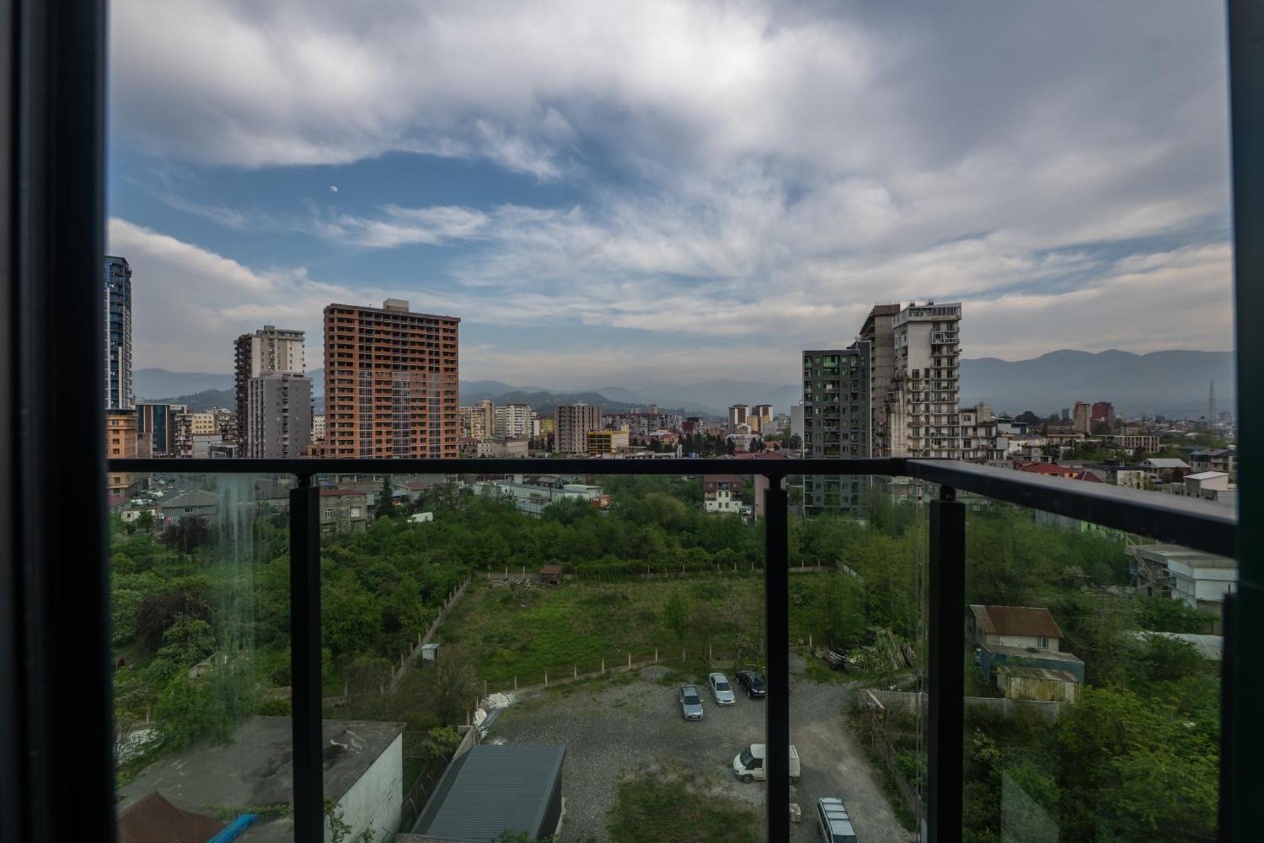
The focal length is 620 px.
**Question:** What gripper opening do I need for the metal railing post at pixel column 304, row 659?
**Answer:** The physical width of the metal railing post at pixel column 304, row 659 comes out to 50 millimetres.

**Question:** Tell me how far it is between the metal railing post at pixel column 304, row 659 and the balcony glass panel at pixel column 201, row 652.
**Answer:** distance from the metal railing post at pixel column 304, row 659 to the balcony glass panel at pixel column 201, row 652 is roughly 205 millimetres

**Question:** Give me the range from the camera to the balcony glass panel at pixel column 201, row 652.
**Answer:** Seen from the camera, the balcony glass panel at pixel column 201, row 652 lies at a depth of 1129 millimetres.

